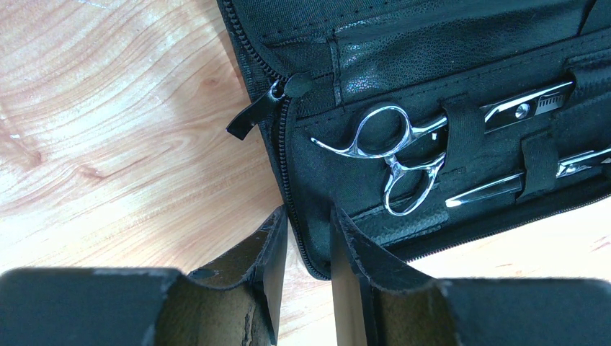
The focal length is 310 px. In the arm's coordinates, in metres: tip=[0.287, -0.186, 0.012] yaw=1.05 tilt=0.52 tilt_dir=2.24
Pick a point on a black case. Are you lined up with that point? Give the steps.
Black case: pixel (412, 53)
Where the gripper would land: (308, 212)
Error right in the picture ≈ 0.042 m
Error up in the picture ≈ 0.071 m
Picture right, in the arm's axes = (cos(yaw), sin(yaw)) = (cos(1.05), sin(1.05)) = (0.498, 0.867)
Picture up, in the arm's axes = (-sin(yaw), cos(yaw)) = (-0.867, 0.498)
Move = error right * picture right + error up * picture up = 0.042 * (0.498, 0.867) + 0.071 * (-0.867, 0.498) = (-0.041, 0.072) m
Goal = tip + move = (0.287, -0.186) + (-0.041, 0.072) = (0.246, -0.114) m
Distance to move = sqrt((-0.041)^2 + 0.072^2) = 0.083 m
Lined up (within 0.02 m)? 0.083 >= 0.02, so no
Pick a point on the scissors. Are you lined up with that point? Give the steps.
Scissors: pixel (535, 102)
Where the gripper would land: (308, 212)
Error right in the picture ≈ 0.105 m
Error up in the picture ≈ 0.051 m
Picture right, in the arm's axes = (cos(yaw), sin(yaw)) = (cos(1.05), sin(1.05)) = (0.498, 0.867)
Picture up, in the arm's axes = (-sin(yaw), cos(yaw)) = (-0.867, 0.498)
Move = error right * picture right + error up * picture up = 0.105 * (0.498, 0.867) + 0.051 * (-0.867, 0.498) = (0.008, 0.116) m
Goal = tip + move = (0.287, -0.186) + (0.008, 0.116) = (0.295, -0.070) m
Distance to move = sqrt(0.008^2 + 0.116^2) = 0.116 m
Lined up (within 0.02 m)? 0.116 >= 0.02, so no
